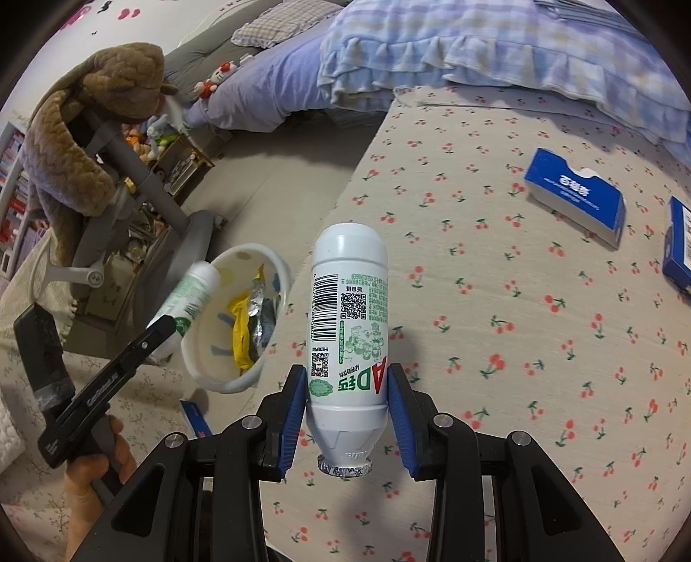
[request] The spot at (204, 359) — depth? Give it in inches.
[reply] 12.7 in, roughly.
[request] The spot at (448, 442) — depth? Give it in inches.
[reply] 2.6 in, roughly.
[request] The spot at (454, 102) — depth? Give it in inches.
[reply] 9.8 in, roughly.
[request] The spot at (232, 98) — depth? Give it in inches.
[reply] 29.6 in, roughly.
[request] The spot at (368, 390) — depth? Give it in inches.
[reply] 4.0 in, roughly.
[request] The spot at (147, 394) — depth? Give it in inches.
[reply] 20.2 in, roughly.
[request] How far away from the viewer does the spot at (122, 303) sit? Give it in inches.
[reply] Maybe 48.2 in.
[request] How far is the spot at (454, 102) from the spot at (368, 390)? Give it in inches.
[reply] About 13.8 in apart.
